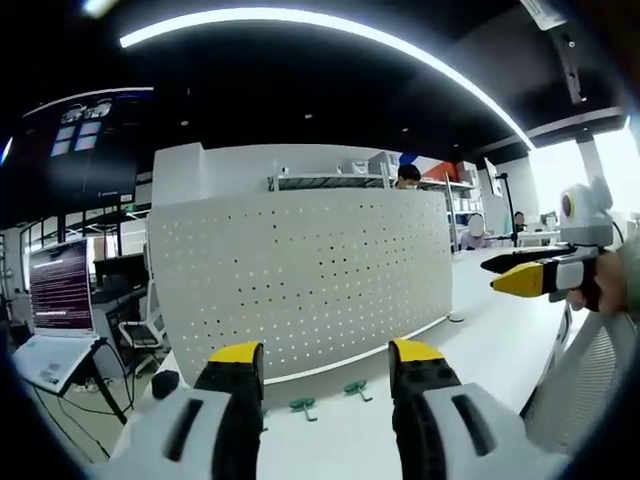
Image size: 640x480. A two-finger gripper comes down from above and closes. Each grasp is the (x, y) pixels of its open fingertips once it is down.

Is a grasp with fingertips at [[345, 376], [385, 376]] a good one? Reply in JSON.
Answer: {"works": false, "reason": "misses"}

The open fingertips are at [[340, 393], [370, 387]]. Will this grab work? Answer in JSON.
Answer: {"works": true}

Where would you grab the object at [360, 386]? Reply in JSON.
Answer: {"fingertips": [[338, 392], [368, 389]]}

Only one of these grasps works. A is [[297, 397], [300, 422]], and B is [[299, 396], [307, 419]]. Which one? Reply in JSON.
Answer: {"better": "A", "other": "slips"}

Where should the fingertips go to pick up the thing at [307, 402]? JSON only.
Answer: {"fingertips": [[284, 410], [322, 402]]}

